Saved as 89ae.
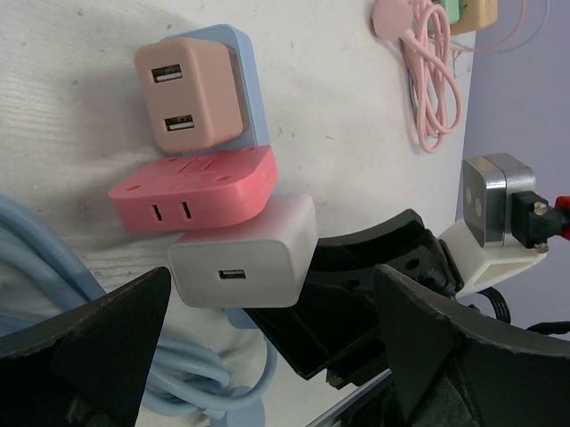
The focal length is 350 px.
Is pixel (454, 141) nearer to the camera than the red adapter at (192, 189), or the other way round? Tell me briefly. The nearer one is the red adapter at (192, 189).
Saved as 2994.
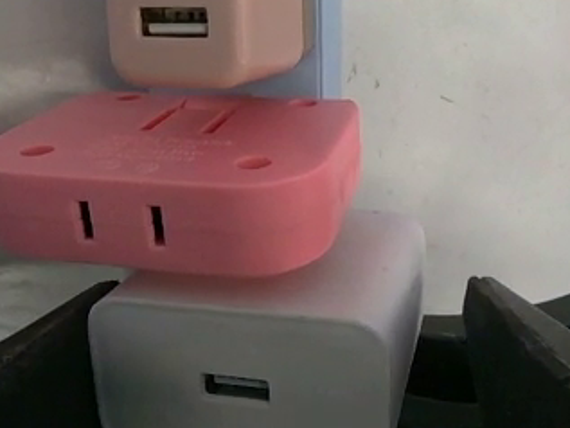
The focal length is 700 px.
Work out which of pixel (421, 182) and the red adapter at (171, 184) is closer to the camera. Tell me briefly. the red adapter at (171, 184)
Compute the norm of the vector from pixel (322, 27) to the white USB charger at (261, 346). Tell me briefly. Around 7.2cm.
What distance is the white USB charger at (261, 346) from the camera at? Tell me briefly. Close to 11.6cm.
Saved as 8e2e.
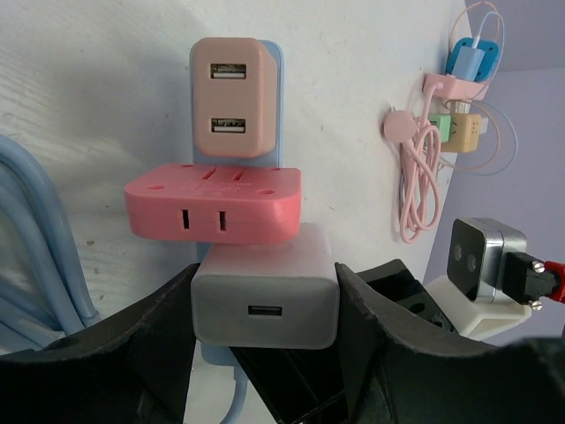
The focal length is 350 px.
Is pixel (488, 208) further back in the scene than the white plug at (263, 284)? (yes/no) yes
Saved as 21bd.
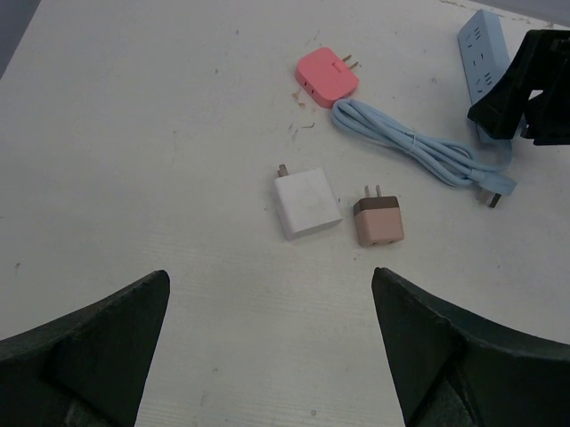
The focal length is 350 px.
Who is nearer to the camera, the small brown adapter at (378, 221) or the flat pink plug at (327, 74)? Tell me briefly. That's the small brown adapter.
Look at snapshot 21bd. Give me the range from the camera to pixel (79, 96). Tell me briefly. Roughly 35.1cm from the viewpoint.
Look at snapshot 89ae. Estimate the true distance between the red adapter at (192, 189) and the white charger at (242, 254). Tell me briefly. It's about 3.1cm.
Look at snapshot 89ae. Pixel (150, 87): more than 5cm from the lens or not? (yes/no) yes
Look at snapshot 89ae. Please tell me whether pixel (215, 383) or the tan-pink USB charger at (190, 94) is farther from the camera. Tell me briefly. It would be pixel (215, 383).
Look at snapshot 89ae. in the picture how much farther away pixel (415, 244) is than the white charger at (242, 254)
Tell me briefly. 7.4cm, approximately.
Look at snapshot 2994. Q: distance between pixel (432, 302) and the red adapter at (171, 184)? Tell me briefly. Looks like 22.2cm.
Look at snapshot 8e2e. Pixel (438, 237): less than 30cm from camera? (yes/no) no
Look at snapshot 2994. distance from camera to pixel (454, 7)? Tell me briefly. About 27.8cm.
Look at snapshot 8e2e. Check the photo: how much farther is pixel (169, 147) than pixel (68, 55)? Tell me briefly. Pixel (169, 147) is 4.7cm farther back.
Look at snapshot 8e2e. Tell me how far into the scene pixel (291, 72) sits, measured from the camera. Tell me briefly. It's about 27.0cm away.
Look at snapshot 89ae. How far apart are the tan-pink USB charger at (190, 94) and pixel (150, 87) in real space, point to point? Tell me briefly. roughly 1.5cm
